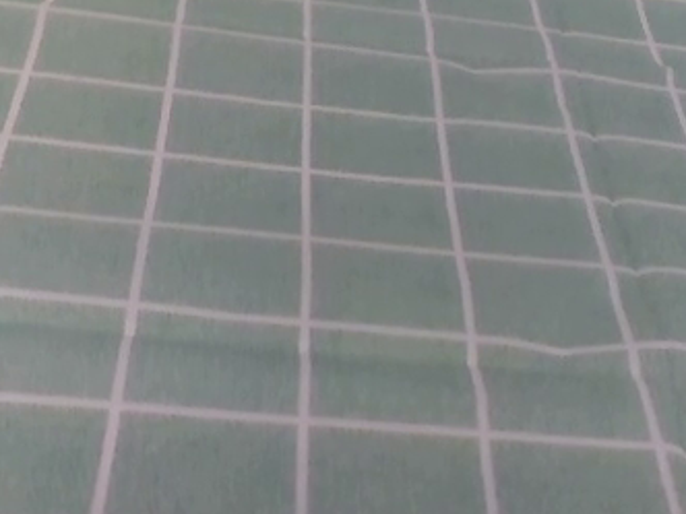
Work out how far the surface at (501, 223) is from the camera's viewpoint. 44.3 centimetres
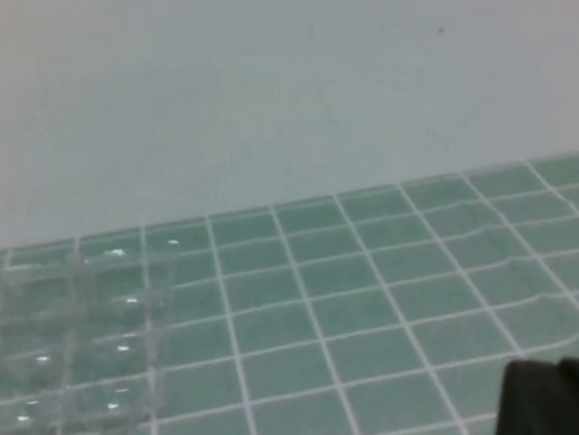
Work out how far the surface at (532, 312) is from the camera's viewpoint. 47.6 centimetres
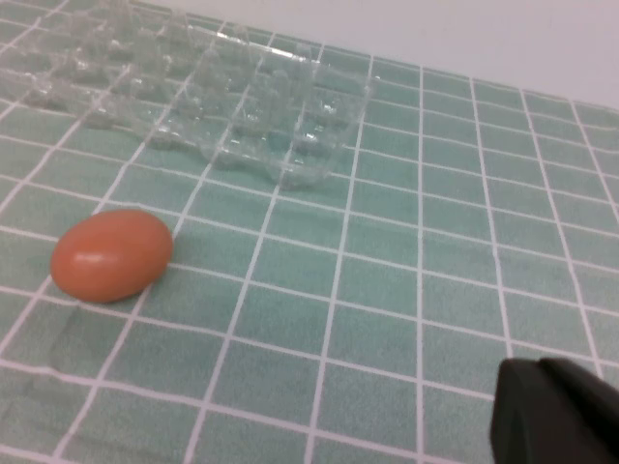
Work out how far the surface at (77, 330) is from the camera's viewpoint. 27.2 centimetres
